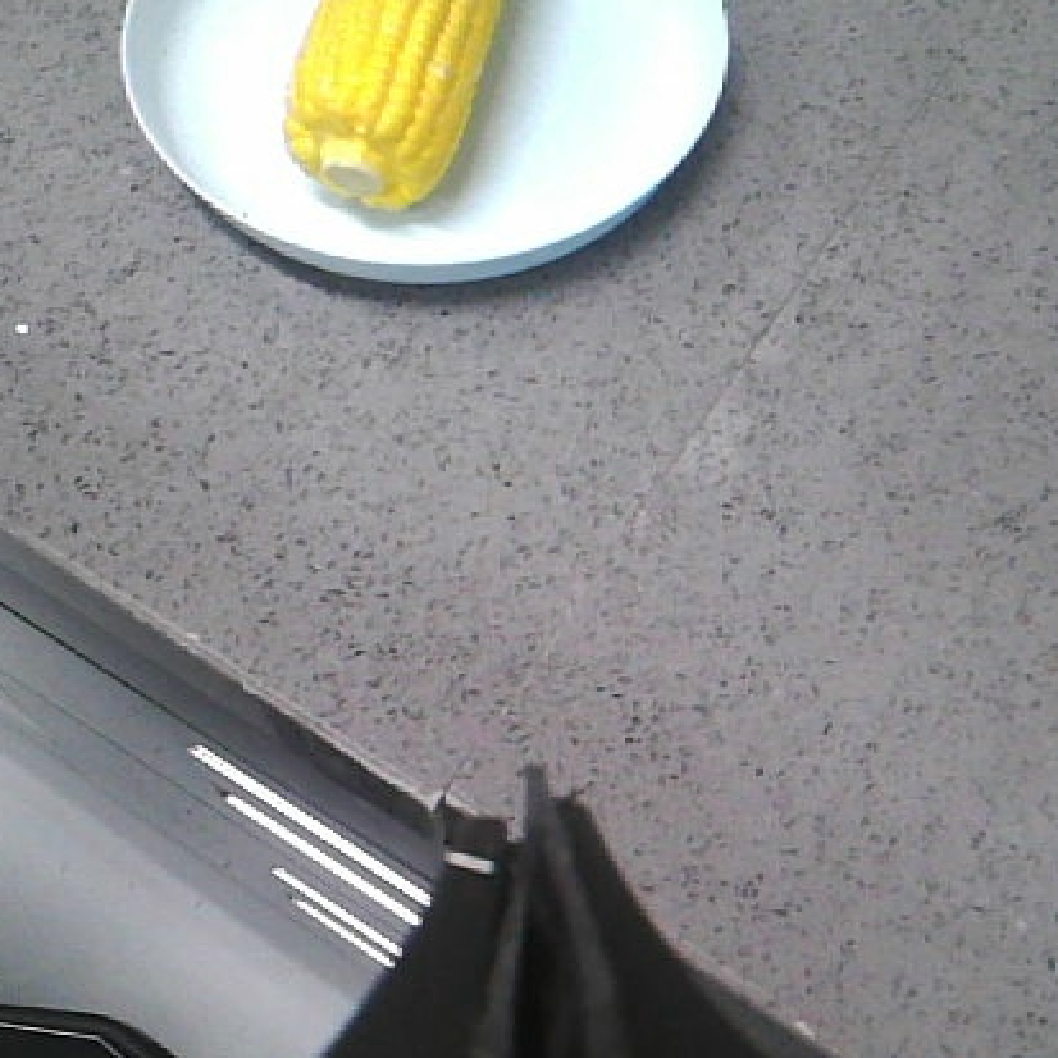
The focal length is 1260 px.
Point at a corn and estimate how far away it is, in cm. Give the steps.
Position in the image: (388, 75)
Endpoints: (300, 51), (471, 103)
Size in pixels = sqrt((471 - 300)**2 + (103 - 51)**2) = 179 px
Physical size ~ 5.0 cm
Depth = focal length * physical size / size in pixels = 1260 * 5.0 / 179 = 35.2 cm
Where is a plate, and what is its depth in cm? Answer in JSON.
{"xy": [603, 75], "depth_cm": 40.5}
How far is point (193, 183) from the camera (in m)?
0.359
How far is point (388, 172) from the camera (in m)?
0.355
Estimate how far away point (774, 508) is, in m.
0.338
